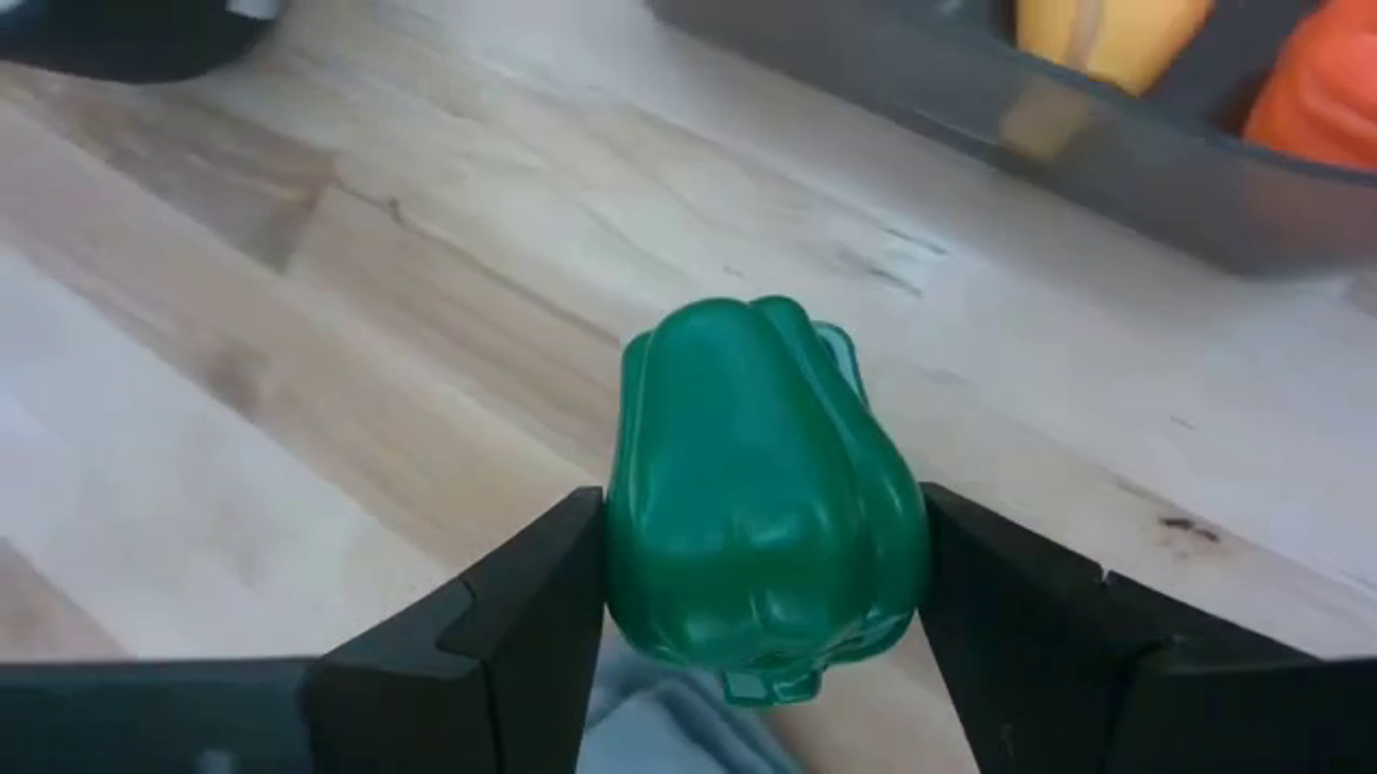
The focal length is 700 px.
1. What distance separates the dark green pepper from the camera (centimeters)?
8.2
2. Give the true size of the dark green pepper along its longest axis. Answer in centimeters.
5.7
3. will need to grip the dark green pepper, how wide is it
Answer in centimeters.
4.0
